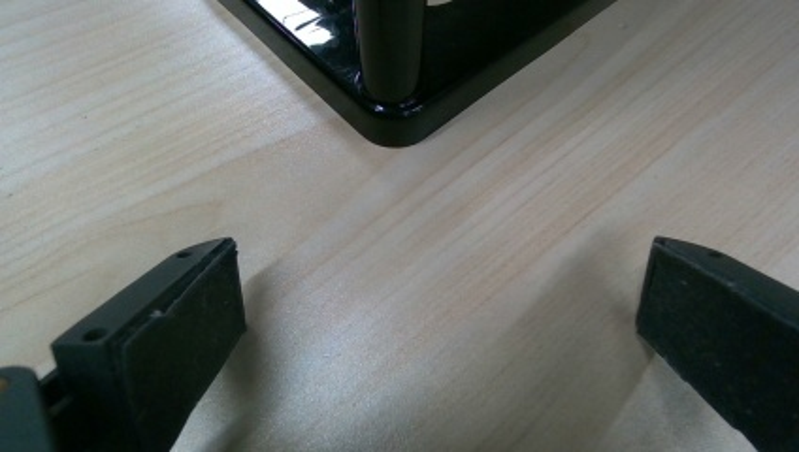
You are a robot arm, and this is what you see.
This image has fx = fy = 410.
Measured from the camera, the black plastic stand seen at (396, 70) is 10.3 cm away.
